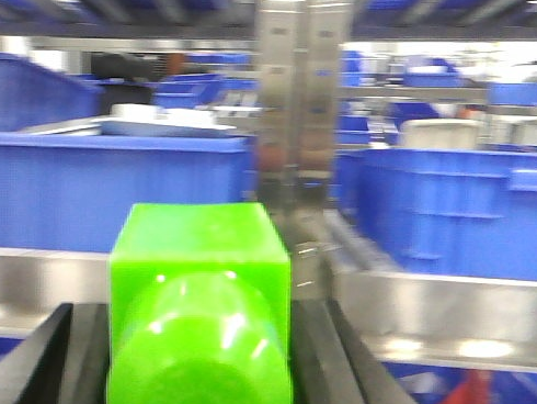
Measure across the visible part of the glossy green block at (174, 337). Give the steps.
Real span ≈ 3.1 cm
Edges: (111, 337), (287, 337)
Apparent span = 287 - 111 = 176 px
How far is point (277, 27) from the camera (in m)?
0.708
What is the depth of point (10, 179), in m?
0.722
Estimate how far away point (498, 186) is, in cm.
64.3
